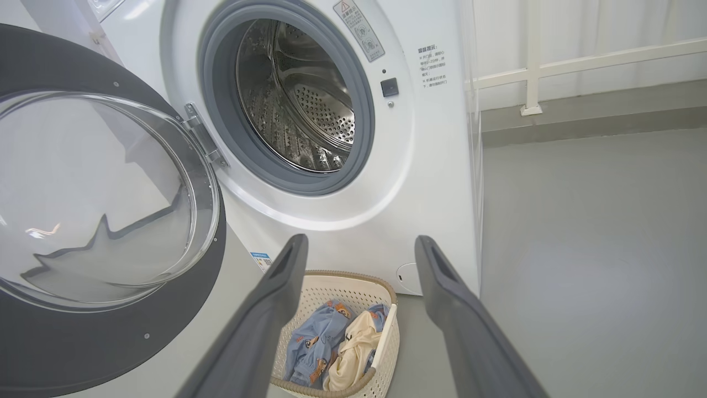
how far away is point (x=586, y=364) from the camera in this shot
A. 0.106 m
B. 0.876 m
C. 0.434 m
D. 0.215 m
C
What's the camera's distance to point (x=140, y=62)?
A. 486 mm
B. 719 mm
A
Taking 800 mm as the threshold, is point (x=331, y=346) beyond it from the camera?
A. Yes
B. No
B
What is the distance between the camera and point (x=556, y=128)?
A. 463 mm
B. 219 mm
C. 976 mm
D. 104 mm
C
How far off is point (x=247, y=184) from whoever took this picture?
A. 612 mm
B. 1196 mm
A
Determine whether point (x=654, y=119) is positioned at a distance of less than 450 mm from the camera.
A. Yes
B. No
B
